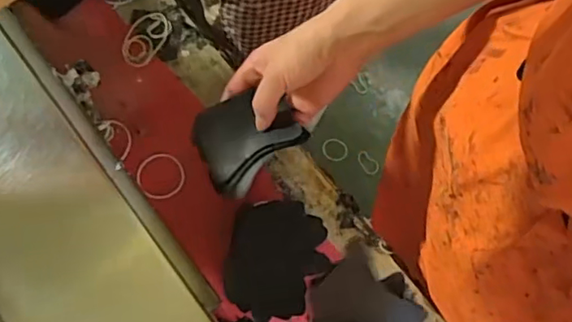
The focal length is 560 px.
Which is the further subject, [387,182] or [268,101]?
[387,182]

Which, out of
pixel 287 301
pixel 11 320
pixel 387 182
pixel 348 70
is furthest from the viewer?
pixel 387 182

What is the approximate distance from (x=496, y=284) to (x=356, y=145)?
91.1cm

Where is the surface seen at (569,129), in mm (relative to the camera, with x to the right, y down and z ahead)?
(133, -15, 264)

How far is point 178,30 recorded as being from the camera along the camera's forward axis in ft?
1.96

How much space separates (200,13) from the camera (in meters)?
0.64

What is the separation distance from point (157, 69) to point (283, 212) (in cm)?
20.3

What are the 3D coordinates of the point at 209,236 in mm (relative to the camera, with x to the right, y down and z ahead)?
(-75, 73, 552)

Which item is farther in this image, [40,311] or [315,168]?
[315,168]

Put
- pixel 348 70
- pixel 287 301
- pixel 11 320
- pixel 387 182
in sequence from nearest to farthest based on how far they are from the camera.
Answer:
pixel 11 320 < pixel 348 70 < pixel 287 301 < pixel 387 182

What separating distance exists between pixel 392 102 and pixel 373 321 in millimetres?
955

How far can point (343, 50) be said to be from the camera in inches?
17.42

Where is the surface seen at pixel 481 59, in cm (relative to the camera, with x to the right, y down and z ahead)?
(15.5, -8.0, 44.3)

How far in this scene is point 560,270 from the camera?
37.1cm

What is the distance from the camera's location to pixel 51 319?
35.5 cm

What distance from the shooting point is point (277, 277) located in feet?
1.74

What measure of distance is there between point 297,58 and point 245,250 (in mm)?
195

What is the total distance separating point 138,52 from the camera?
59.0cm

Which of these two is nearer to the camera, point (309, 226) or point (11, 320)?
point (11, 320)

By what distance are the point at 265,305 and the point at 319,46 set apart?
0.800 feet

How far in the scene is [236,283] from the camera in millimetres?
527

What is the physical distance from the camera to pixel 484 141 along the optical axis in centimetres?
40.0

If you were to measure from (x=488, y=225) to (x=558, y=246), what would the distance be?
0.06 meters
